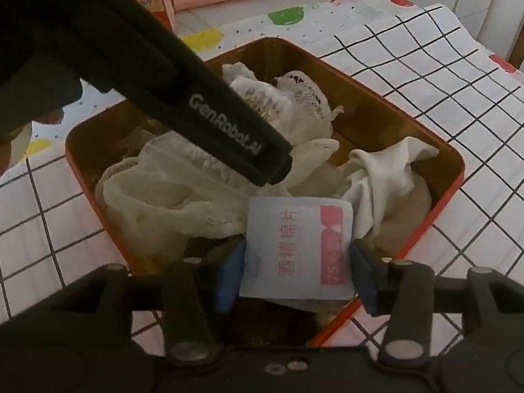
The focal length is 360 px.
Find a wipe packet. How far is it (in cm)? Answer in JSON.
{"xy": [299, 248], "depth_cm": 13.1}
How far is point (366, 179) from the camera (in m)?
0.20
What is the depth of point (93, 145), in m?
0.21
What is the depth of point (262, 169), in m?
0.12
